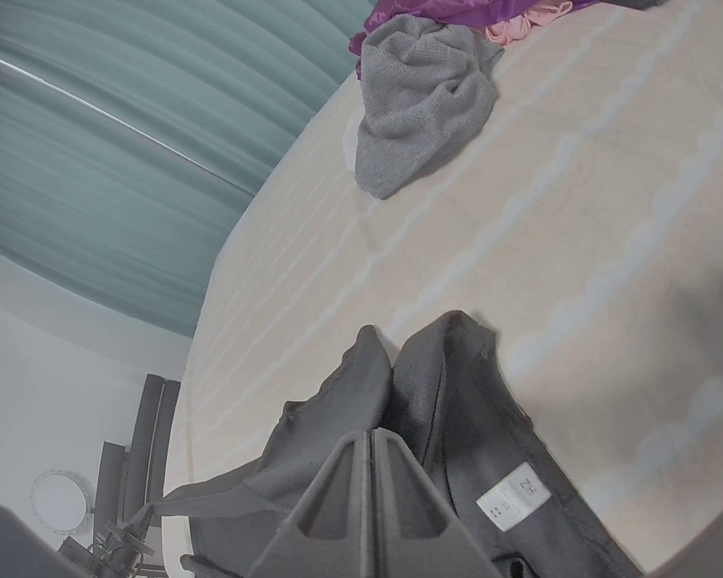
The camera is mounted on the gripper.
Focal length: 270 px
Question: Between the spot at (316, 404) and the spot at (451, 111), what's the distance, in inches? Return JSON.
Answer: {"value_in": 10.9}

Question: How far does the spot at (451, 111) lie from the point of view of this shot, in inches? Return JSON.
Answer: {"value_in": 8.0}

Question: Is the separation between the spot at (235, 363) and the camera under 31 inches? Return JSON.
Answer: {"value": true}

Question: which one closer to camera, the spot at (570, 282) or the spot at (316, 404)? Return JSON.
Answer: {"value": "spot at (570, 282)"}

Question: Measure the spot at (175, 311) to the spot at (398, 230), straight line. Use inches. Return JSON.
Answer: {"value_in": 95.3}

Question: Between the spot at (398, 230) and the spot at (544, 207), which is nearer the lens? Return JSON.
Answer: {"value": "spot at (544, 207)"}

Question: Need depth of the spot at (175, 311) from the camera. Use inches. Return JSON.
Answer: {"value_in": 79.5}

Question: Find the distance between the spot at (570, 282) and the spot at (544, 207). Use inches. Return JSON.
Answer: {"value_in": 2.2}

